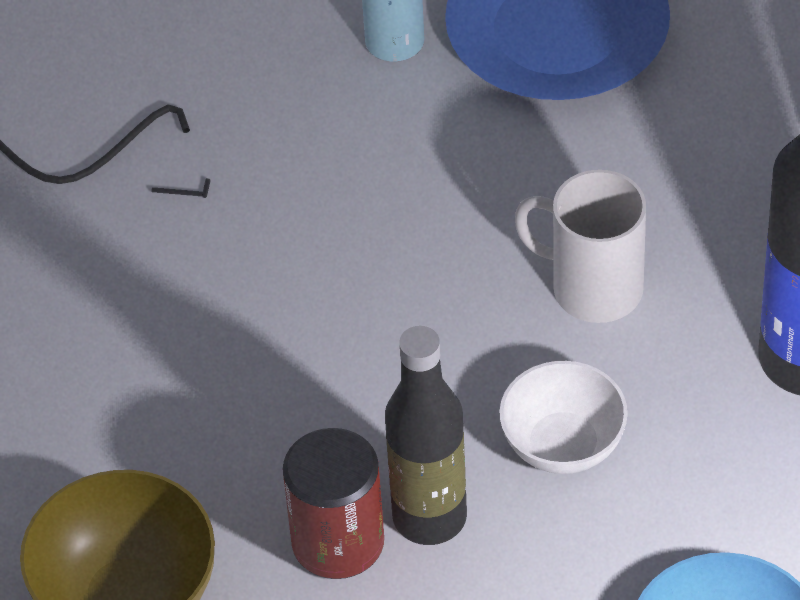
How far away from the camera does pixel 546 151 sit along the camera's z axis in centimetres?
281.2

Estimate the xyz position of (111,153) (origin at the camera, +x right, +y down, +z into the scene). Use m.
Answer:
(-0.252, -0.128, 2.822)

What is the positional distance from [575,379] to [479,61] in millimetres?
365

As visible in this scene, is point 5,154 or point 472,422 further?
point 5,154

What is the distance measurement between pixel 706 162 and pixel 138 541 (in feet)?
1.997

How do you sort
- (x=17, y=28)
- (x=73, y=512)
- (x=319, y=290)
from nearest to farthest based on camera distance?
(x=73, y=512) < (x=319, y=290) < (x=17, y=28)

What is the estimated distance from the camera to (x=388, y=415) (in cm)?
247.0

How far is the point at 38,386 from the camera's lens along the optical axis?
2.680m

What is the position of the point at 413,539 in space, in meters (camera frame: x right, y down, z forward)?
(0.011, 0.190, 2.569)

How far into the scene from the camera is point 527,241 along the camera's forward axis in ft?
8.871

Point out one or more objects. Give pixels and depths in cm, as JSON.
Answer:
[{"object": "hex key", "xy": [185, 192], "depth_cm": 279.5}, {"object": "bottle", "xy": [425, 445], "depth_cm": 246.0}]

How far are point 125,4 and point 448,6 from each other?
296 mm

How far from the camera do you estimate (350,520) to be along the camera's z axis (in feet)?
8.164

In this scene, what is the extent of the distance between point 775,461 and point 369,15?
0.555m

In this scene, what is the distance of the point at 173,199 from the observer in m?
2.796

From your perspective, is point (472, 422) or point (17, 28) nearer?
point (472, 422)

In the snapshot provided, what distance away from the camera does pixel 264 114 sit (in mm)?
2850

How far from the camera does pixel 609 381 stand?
8.555 feet
